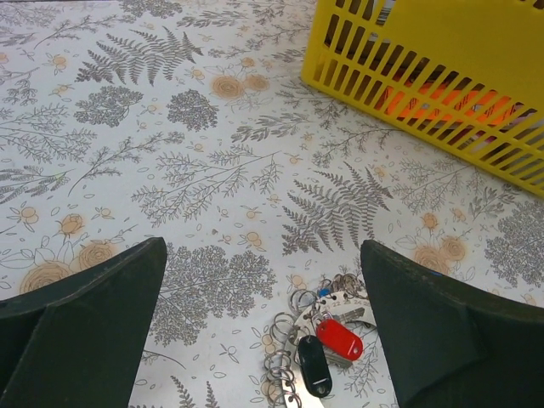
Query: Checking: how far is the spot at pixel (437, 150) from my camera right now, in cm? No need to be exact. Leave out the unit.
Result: 44
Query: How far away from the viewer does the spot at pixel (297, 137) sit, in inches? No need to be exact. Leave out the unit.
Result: 16
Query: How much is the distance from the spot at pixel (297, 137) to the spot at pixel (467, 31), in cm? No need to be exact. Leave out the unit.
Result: 19
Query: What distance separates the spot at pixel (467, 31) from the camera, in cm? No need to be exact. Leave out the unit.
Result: 30
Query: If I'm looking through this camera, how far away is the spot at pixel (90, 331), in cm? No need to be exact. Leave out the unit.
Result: 9
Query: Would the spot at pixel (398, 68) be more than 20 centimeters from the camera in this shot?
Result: Yep
